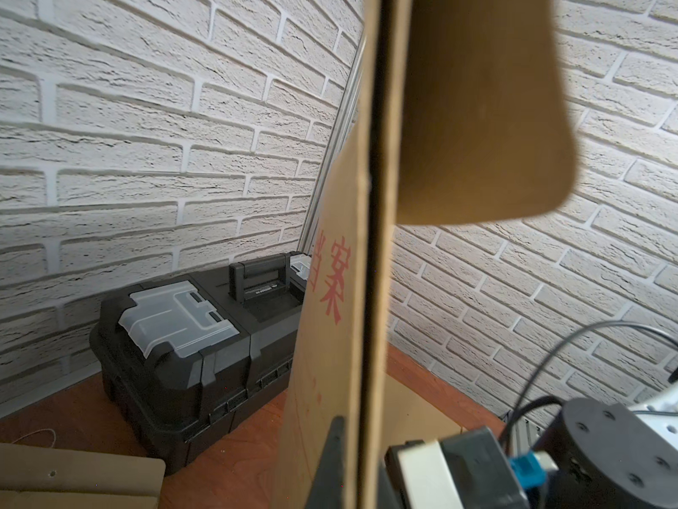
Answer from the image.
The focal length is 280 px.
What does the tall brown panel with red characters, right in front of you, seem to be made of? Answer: Cardboard
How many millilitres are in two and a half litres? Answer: 2500 millilitres
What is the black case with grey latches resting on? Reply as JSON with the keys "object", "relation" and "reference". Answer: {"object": "black case with grey latches", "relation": "on", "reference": "reddish-brown surface"}
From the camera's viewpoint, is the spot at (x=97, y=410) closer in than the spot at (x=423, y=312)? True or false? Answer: True
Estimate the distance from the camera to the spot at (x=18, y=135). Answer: Approx. 12.8 inches
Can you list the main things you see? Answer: Toolbox, cardboard, brick-patterned walls, cable, reddish-brown surface
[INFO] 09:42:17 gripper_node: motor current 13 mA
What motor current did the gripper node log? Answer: 13 mA
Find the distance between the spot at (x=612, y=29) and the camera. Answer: Approx. 20.1 inches
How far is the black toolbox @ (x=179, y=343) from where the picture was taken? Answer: Approx. 13.9 inches
